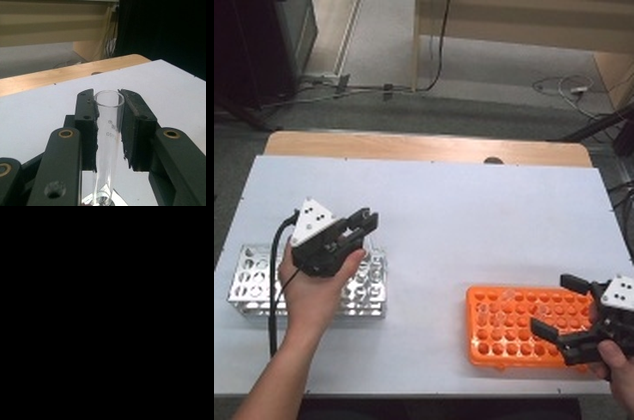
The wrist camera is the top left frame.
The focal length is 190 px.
> Quick one: depth of pixel column 88, row 87 (m)? Format: JSON
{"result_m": 0.426}
> Would you say pixel column 179, row 63 is behind pixel column 50, row 39, depth-wise, from the camera's view? Format: JSON
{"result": false}
> Need depth of pixel column 17, row 126 from the camera. I need it in m. Format: JSON
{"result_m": 0.290}
> Which one is farther, camera-wise: pixel column 156, row 19 or pixel column 43, row 128? Format: JSON
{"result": "pixel column 156, row 19"}
> Please verify whether the lens is less than 0.2 m from pixel column 122, row 171. Format: JSON
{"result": false}
> how far apart pixel column 156, row 19 and pixel column 88, row 87
I need it in m. Format: JSON
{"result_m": 1.189}
